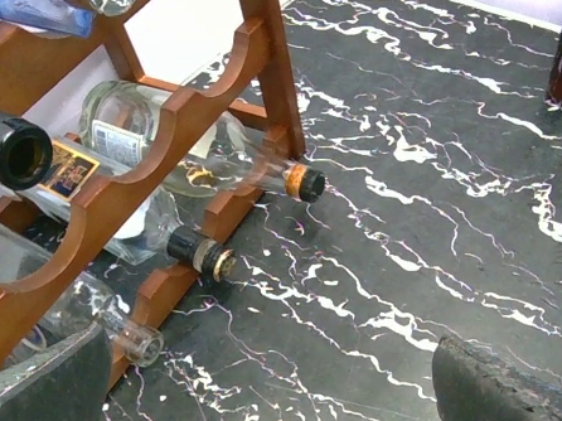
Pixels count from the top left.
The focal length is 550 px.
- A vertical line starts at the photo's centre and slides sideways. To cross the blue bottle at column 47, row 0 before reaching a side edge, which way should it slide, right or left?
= left
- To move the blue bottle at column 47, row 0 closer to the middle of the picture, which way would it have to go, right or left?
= right
